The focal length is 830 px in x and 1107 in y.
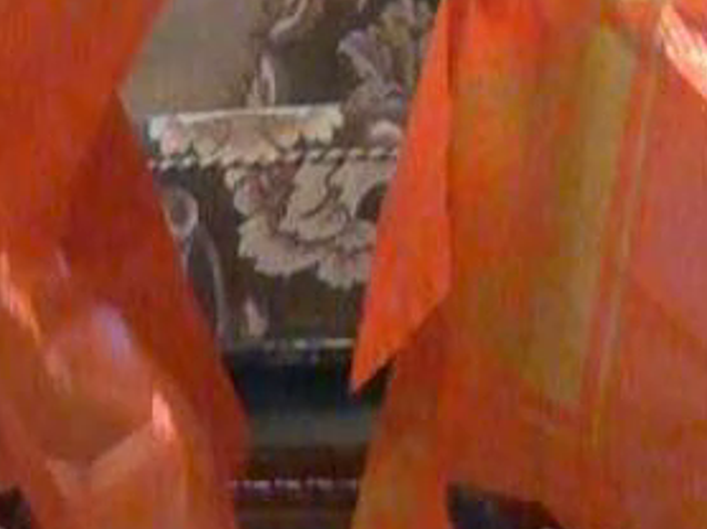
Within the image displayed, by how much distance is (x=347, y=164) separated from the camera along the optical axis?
0.96 meters

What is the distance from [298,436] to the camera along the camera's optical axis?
1.06 metres

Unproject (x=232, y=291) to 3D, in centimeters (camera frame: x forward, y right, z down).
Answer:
(93.5, -14.0, 2.3)

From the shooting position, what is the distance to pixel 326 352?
950mm

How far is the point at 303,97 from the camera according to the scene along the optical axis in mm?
1524

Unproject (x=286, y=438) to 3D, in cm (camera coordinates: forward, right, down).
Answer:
(106.0, -9.0, 16.6)

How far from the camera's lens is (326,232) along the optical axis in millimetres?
949

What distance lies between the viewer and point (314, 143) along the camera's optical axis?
972mm

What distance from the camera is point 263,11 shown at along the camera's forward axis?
1585 millimetres

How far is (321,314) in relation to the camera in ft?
3.09

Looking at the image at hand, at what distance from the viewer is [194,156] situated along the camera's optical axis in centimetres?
95.0

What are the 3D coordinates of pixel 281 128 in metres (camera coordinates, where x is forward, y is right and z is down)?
(0.985, -0.089, -0.122)
